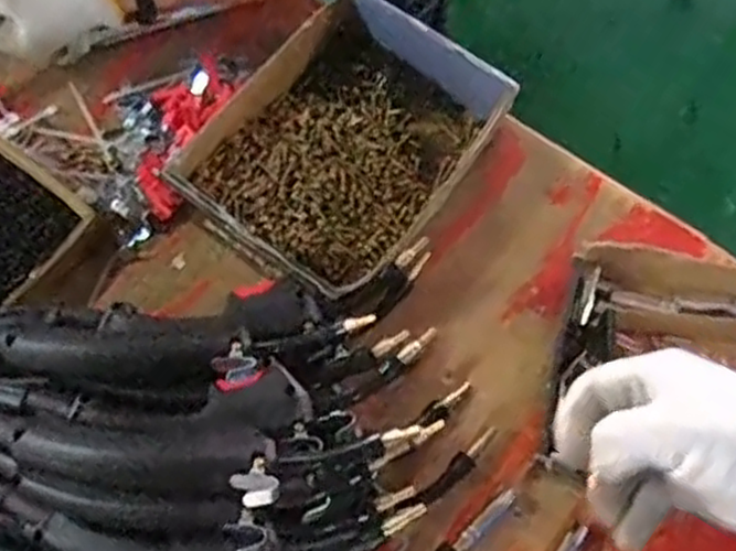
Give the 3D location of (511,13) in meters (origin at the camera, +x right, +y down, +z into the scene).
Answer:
(0.365, -0.667, 2.102)

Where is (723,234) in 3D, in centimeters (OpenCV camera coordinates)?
(69.6, -8.1, 163.0)

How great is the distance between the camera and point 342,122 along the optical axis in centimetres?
73.8

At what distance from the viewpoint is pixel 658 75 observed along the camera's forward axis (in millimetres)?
2054

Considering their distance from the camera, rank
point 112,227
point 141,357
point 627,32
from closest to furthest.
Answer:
point 141,357, point 112,227, point 627,32

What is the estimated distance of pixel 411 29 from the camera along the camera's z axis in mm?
726

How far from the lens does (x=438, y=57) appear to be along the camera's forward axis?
0.725m

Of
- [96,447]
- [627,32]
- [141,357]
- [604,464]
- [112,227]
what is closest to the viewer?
[604,464]

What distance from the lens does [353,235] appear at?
2.281 ft

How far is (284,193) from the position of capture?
70.4cm

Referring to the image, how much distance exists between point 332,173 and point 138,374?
24.7cm

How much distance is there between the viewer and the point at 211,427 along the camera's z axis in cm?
54.0

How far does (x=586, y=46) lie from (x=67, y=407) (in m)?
1.818

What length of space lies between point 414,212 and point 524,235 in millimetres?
98

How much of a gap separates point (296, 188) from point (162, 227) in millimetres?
119

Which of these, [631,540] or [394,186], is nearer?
[631,540]

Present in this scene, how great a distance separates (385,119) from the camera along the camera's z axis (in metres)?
0.742

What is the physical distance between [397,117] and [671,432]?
16.56 inches

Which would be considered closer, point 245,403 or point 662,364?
point 662,364

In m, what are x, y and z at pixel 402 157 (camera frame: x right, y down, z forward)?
(0.030, -0.105, 0.729)

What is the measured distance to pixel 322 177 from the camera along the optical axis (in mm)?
714

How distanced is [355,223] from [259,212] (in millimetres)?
82

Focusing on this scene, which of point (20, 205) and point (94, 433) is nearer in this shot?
point (94, 433)
